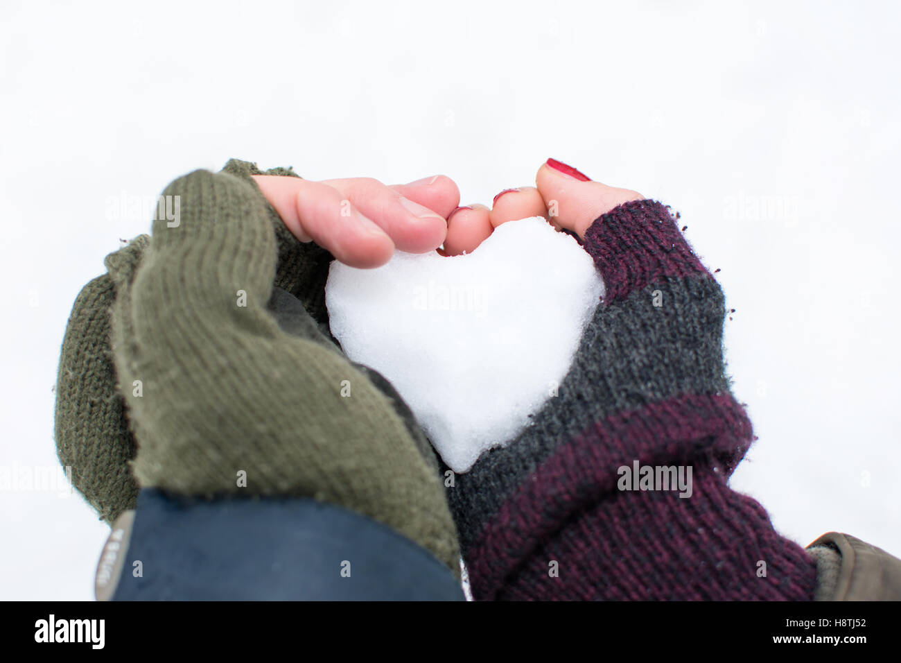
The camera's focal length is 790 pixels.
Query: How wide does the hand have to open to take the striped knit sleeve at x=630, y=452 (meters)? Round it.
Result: That'd be about 0.11m.
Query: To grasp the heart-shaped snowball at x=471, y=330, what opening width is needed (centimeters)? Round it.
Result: 9cm, roughly.
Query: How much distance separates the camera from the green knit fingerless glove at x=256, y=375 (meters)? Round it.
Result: It's about 0.22m away.
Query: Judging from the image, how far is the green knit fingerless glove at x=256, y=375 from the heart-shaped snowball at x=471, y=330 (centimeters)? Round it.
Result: Estimated: 8cm.
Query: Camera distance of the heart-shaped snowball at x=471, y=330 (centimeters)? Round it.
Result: 28cm from the camera.
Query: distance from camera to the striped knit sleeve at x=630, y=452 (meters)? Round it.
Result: About 0.25m.
